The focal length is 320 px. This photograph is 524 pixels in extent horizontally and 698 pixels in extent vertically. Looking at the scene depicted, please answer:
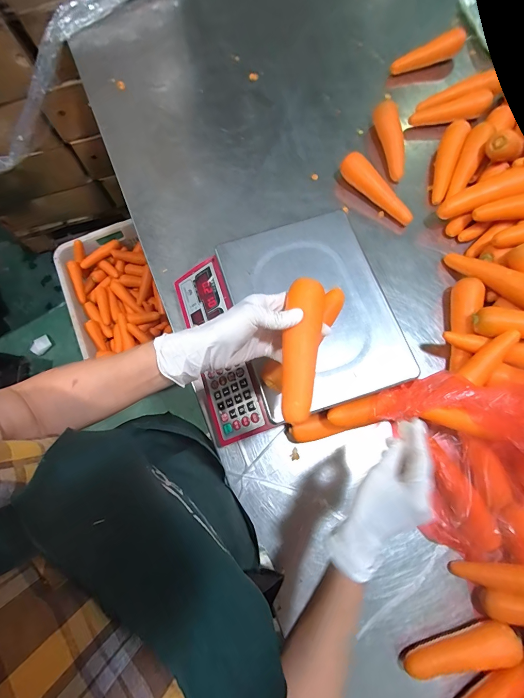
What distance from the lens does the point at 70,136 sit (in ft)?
3.660

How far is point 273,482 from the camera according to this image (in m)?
0.519

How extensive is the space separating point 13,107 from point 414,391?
133.4 cm

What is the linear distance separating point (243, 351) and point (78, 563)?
8.88 inches

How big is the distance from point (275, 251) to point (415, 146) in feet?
1.541

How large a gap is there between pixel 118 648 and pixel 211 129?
2.768ft

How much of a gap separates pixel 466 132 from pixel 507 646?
849 mm

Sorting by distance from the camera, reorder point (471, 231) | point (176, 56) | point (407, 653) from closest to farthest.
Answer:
1. point (407, 653)
2. point (471, 231)
3. point (176, 56)

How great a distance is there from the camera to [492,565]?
463 millimetres

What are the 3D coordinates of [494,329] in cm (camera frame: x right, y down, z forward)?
(36.6, -3.0, 51.0)

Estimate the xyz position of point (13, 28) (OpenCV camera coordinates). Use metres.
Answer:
(-0.636, -0.819, 0.830)

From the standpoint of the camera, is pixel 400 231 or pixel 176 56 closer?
pixel 400 231

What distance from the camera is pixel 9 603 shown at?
167 millimetres

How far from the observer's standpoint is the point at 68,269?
1173 mm

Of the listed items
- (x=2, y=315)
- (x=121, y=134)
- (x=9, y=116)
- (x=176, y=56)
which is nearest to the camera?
(x=121, y=134)

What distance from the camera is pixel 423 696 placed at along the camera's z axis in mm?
440

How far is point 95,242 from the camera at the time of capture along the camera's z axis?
123.1 centimetres

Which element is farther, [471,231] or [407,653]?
[471,231]

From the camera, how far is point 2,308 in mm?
1373

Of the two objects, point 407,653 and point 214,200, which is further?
point 214,200

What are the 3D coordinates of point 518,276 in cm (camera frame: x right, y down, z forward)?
(41.1, -11.7, 52.0)

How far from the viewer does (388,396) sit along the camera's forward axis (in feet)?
1.568

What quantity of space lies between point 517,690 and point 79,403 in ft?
2.083
